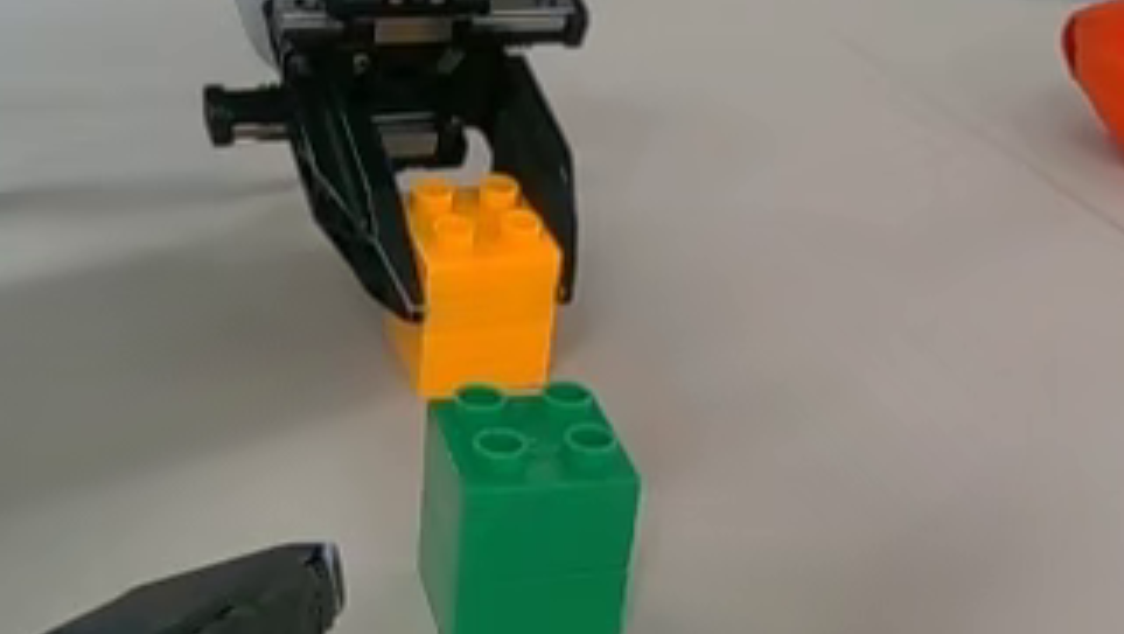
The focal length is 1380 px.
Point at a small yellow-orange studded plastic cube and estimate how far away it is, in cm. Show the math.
Position in the image: (488, 264)
Edge pixels: (426, 282), (555, 296)
Size in pixels = √((555 - 426)² + (296 - 282)²) = 130 px
Real size ≈ 2.9 cm
Distance = focal length × real size / size in pixels = 1380 × 2.9 / 130 = 30.8 cm
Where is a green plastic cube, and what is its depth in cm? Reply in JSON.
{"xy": [530, 471], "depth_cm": 23.5}
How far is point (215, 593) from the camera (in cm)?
8.6
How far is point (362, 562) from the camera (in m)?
0.266
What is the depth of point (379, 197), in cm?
30.9
